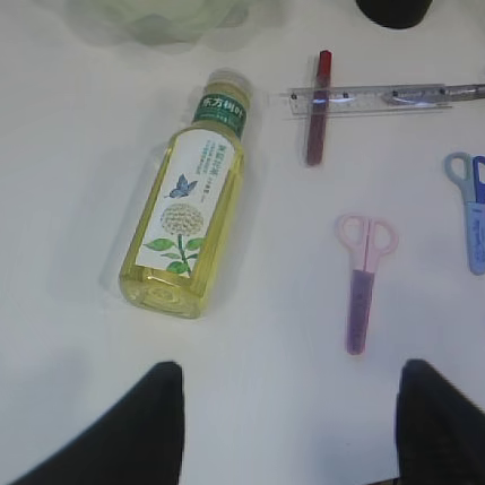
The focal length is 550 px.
**If the photo is cropped starting at the upper edge, would the bottle at [169, 271] be removed before the scissors at [469, 183]?
[1] no [2] yes**
1

**Which way should the camera turn, left or right, for the scissors at [469, 183] to still be visible after whatever is at the centre of the current view has left the frame?
[1] right [2] left**
1

**Sorting detections by x descending, would the bottle at [169, 271] come before or after an object sitting exactly at the image centre?
[1] before [2] after**
2

**One person says the bottle at [169, 271] is left of the scissors at [469, 183] in the camera view; another says right. Which word did the correct person use: right or left?
[1] left [2] right**
1

**When handing tools across in bottom-to-top image order, which of the bottle at [169, 271] or the scissors at [469, 183] passes over first?
[1] the bottle [2] the scissors**
1

